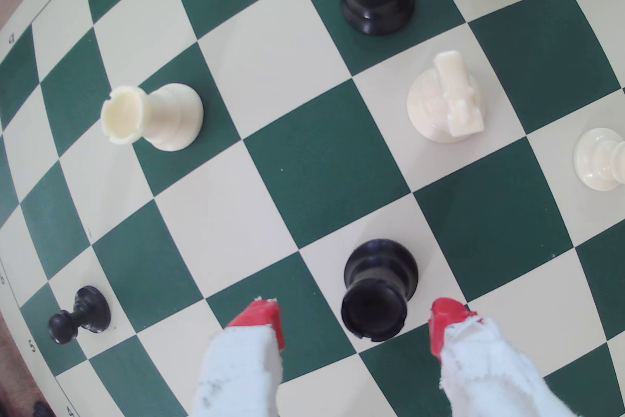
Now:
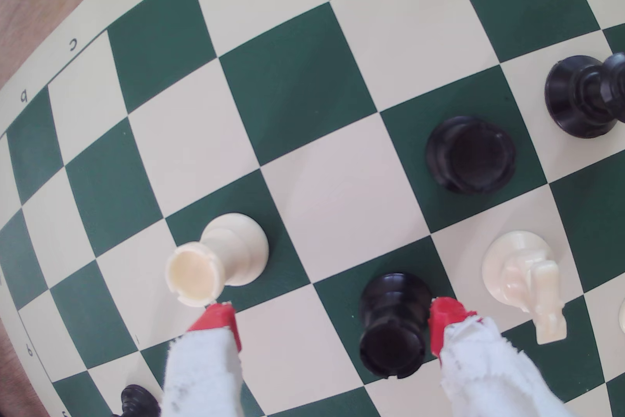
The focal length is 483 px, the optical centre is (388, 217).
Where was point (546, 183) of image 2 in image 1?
[465, 22]
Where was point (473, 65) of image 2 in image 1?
out of view
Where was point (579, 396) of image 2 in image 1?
[543, 262]
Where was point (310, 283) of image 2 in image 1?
[241, 140]
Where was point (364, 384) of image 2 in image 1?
[297, 248]
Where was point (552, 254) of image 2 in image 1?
[479, 87]
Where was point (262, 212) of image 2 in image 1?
[198, 79]
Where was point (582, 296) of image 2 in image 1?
[525, 137]
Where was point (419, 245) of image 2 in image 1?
[342, 90]
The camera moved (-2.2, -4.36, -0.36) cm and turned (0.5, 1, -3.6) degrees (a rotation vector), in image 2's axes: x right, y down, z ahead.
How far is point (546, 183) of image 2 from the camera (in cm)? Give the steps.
In image 1: (465, 22)
Lens distortion: too large to triangulate
Estimated depth ≈ 13.1 cm
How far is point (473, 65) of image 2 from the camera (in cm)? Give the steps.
In image 1: out of view, so can't triangulate
Estimated depth ≈ 12.7 cm
